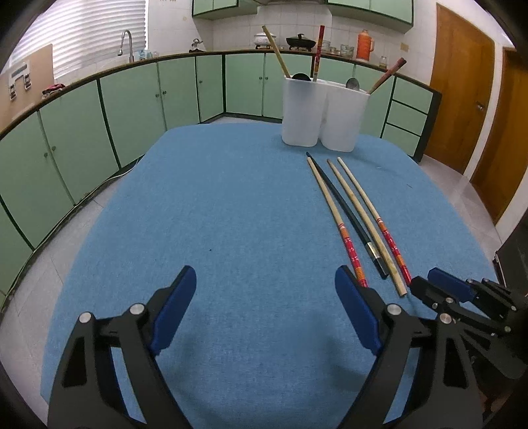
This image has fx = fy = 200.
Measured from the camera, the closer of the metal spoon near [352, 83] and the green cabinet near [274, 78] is the metal spoon.
